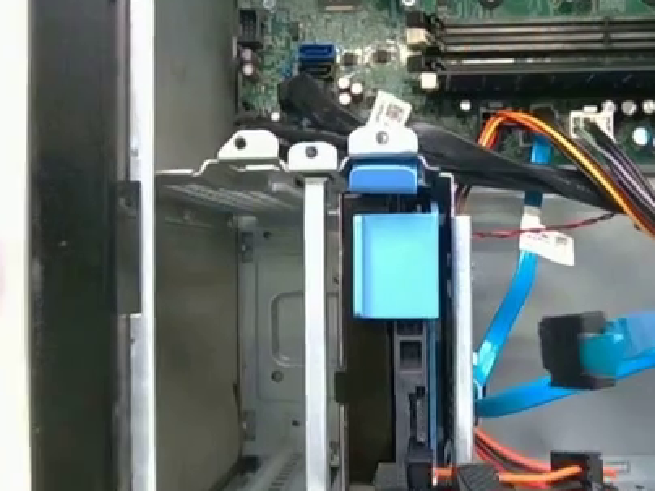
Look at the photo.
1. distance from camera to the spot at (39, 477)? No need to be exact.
The estimated depth of the spot at (39, 477) from the camera is 15 cm.
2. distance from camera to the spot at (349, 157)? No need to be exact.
The estimated depth of the spot at (349, 157) from the camera is 16 cm.
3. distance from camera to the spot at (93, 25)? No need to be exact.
The estimated depth of the spot at (93, 25) from the camera is 15 cm.
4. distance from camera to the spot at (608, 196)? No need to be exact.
The estimated depth of the spot at (608, 196) from the camera is 23 cm.
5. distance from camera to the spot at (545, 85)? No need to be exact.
The estimated depth of the spot at (545, 85) from the camera is 28 cm.
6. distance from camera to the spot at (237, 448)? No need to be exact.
The estimated depth of the spot at (237, 448) from the camera is 30 cm.
